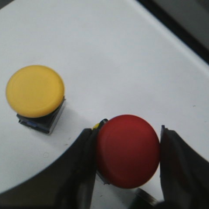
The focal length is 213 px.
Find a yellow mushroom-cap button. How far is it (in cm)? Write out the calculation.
Pixel: (35, 91)
Edge pixels: (35, 65), (35, 117)
Span in the image = 117 - 65 = 52 px
True span ≈ 3.8 cm
Depth = focal length * true span / span in the image = 213 * 3.8 / 52 = 15.6 cm
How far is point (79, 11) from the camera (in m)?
0.27
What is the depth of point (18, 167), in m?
0.20
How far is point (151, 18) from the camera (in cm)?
29.3
